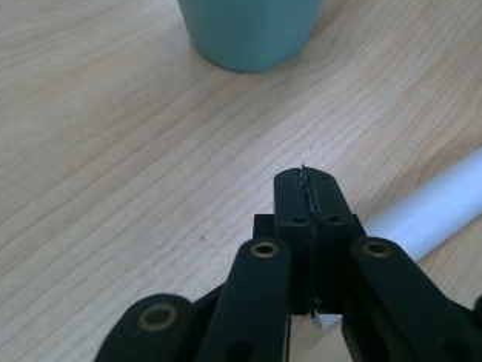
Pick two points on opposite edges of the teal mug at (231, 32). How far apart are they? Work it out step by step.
True span ≈ 6.5 cm
Edge pixels: (188, 32), (308, 32)
Span in pixels = 308 − 188 = 120 px
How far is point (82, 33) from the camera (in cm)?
19.1
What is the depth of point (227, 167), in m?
0.164
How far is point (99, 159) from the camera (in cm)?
16.0
